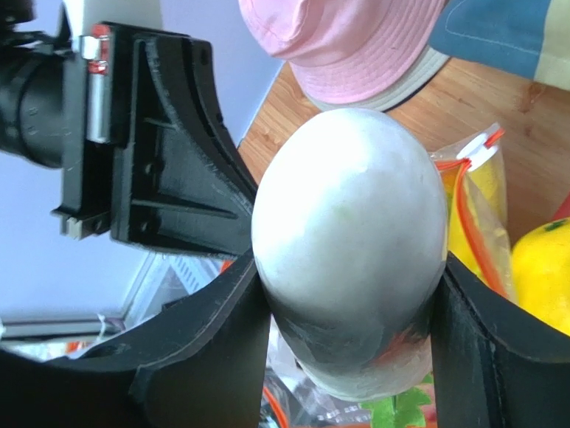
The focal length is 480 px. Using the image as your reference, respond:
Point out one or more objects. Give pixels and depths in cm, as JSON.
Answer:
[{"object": "white radish", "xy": [347, 198], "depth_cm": 10.1}]

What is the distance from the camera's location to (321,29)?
1.440 feet

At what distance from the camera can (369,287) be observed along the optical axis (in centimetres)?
10.6

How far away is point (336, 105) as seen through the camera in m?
0.532

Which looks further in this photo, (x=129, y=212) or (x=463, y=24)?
(x=463, y=24)

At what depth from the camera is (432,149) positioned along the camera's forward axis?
1.501ft

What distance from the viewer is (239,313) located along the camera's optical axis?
0.106 meters

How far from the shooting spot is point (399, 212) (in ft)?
0.334

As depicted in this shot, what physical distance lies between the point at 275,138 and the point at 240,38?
0.471 ft

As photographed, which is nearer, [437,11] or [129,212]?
[129,212]

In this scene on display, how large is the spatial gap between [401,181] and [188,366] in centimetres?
5.7

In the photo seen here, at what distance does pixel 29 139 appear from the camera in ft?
0.780

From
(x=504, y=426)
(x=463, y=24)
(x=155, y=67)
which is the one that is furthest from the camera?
(x=463, y=24)

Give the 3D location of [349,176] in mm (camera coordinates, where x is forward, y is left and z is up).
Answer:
(102, -14, 8)

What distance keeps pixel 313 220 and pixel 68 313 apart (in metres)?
0.786

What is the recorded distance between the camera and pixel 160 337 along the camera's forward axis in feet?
0.283

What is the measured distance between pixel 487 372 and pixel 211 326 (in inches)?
1.96

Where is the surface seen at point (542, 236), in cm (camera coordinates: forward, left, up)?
(25.6, -14.8, -1.3)
